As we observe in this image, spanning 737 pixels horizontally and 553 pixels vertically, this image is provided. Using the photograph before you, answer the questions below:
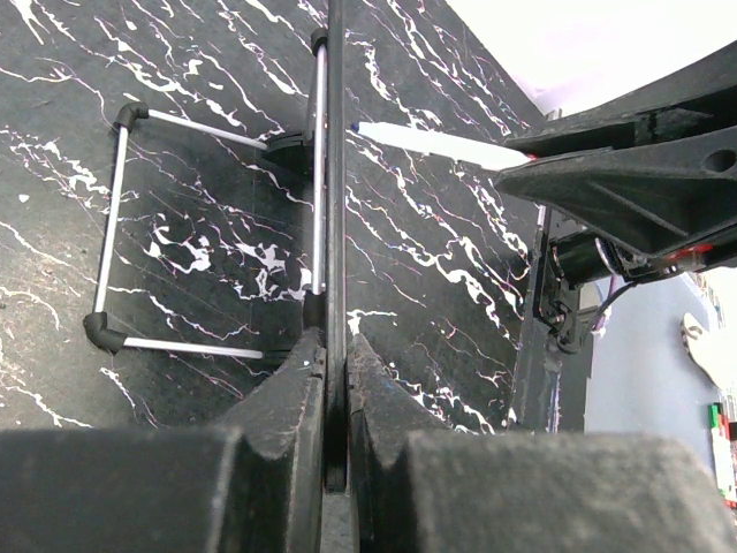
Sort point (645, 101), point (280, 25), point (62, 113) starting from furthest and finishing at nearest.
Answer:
point (280, 25)
point (62, 113)
point (645, 101)

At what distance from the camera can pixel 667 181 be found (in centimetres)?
19.9

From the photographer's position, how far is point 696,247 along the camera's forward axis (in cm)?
21.5

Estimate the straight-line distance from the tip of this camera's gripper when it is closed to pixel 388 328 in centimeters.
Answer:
26.0

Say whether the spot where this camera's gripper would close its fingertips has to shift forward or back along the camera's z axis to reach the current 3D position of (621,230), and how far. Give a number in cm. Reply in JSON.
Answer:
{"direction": "forward", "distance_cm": 7.7}

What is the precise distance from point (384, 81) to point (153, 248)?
31.5 cm

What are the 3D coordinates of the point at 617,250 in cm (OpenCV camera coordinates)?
(26.8, -2.8, 54.7)

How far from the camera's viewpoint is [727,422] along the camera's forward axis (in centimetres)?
79.2

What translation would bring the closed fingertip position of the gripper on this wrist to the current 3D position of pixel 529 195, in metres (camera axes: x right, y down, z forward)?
(0.080, -0.055, 0.074)

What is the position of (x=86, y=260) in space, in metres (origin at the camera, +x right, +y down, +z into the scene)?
(-0.159, -0.009, 0.272)

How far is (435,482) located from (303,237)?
1.158ft

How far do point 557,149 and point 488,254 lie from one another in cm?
32.2

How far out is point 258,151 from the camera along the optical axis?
375 millimetres

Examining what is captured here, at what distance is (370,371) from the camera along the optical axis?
0.105 metres

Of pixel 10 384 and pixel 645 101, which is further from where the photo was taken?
pixel 10 384

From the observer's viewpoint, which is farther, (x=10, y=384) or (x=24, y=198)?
(x=24, y=198)

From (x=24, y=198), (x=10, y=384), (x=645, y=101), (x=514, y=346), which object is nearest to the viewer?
(x=645, y=101)

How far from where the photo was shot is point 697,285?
0.966 metres

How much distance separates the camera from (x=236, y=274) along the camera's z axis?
33.0cm

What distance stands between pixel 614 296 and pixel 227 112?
48.3cm

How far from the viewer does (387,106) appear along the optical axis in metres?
0.501

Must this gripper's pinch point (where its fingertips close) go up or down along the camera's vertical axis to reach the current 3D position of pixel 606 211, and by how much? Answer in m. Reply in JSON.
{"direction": "up", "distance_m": 0.048}

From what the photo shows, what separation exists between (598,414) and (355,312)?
0.356 m

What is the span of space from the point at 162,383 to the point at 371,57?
0.386 metres

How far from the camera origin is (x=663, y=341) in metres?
0.775

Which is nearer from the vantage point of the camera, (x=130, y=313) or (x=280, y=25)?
(x=130, y=313)

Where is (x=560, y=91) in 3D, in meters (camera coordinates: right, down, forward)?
(0.283, -0.273, 0.749)
